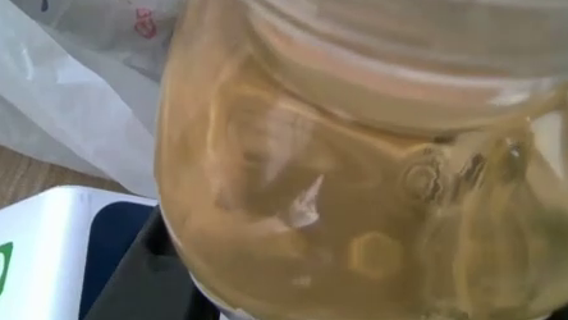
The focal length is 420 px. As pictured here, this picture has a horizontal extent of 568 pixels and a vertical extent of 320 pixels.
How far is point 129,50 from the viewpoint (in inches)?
10.09

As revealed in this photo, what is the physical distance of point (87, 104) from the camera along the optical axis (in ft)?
0.501

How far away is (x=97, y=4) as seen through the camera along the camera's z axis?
24.4 centimetres

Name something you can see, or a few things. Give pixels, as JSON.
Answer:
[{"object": "bag", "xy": [49, 46]}, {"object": "scanner", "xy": [15, 283]}, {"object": "bottle", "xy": [406, 200]}]

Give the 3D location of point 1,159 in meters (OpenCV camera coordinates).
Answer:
(-0.121, 0.000, 0.183)

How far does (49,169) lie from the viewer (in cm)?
19.5

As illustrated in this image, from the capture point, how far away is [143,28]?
0.260m

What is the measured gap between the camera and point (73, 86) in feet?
0.489

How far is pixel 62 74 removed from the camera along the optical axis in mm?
148

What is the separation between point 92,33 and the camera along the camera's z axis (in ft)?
0.799
